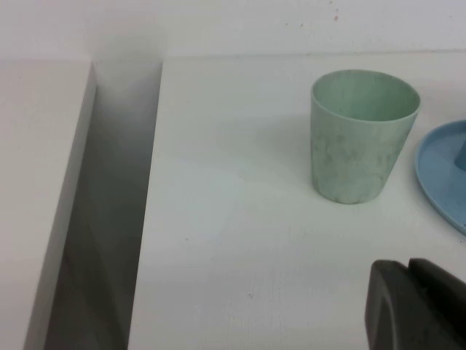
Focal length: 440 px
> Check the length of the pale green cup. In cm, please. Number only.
10.8
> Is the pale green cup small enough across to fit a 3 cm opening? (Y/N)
N
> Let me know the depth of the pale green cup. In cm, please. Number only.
30.8
